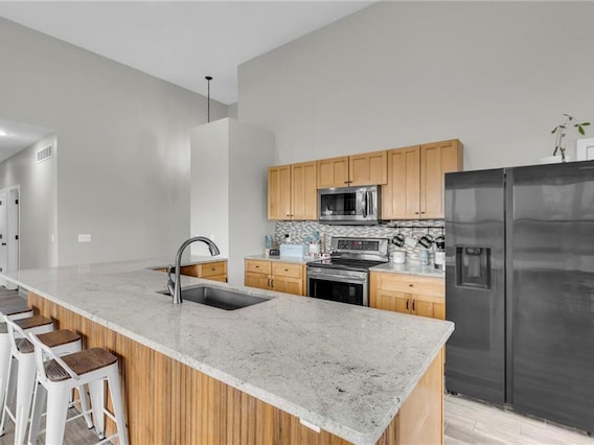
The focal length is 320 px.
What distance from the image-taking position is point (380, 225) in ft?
12.3

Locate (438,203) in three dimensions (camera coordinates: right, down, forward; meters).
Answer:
(1.36, -0.19, 3.13)

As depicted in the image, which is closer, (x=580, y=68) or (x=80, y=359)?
(x=80, y=359)

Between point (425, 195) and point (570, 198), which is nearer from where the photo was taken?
point (570, 198)

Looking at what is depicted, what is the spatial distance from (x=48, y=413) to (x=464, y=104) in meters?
4.01

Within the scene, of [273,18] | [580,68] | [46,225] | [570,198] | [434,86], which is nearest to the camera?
[570,198]

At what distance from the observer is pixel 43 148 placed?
16.5 feet

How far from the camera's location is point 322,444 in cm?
98

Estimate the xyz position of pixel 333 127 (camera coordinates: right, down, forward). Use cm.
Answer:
(48, -125, 430)

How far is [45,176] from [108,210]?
41.0 inches

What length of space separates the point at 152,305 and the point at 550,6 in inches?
159

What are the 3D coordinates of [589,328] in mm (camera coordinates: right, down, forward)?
(1899, 690, 2129)

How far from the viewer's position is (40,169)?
5167 mm

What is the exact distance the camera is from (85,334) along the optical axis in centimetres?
203

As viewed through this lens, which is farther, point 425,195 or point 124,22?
point 124,22

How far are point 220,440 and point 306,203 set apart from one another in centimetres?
307

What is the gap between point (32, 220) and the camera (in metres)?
5.47

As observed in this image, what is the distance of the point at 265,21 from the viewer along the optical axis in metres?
4.24

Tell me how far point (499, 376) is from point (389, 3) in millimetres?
3996

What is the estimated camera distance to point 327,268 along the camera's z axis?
3.46 meters

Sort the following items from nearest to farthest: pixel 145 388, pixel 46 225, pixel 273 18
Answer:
1. pixel 145 388
2. pixel 273 18
3. pixel 46 225

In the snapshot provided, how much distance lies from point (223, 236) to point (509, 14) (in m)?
3.84

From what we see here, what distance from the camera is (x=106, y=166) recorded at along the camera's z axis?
5127mm
